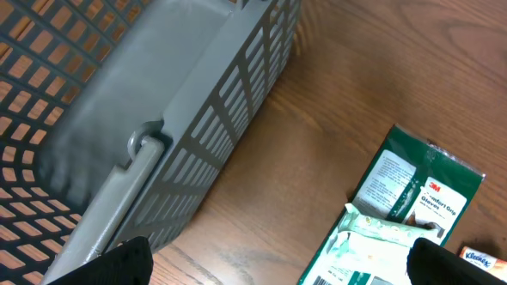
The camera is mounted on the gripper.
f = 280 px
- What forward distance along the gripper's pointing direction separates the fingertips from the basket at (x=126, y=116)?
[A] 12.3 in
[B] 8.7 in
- A
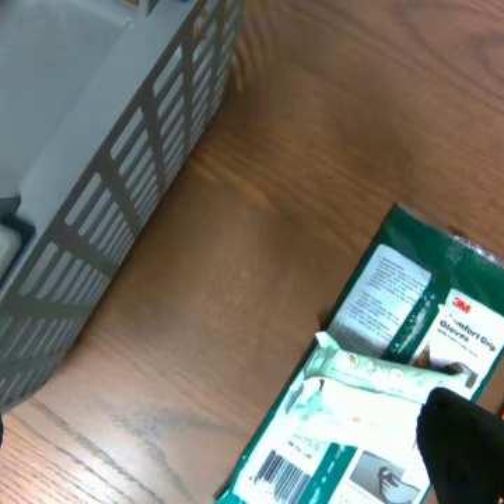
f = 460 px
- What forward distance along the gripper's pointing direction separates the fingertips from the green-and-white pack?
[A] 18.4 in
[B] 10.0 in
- B
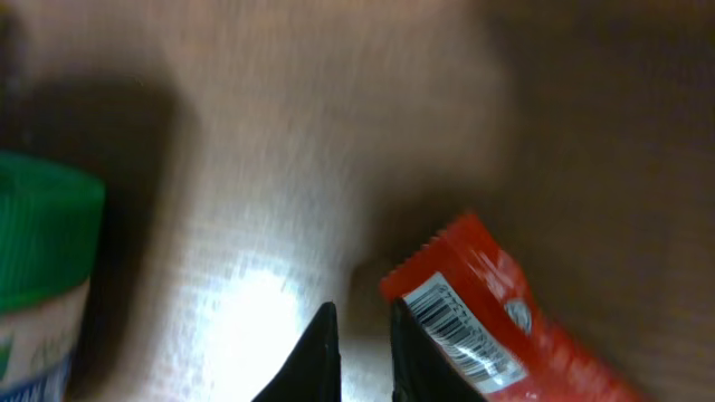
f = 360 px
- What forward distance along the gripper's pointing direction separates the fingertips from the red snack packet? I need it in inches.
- 0.2 in
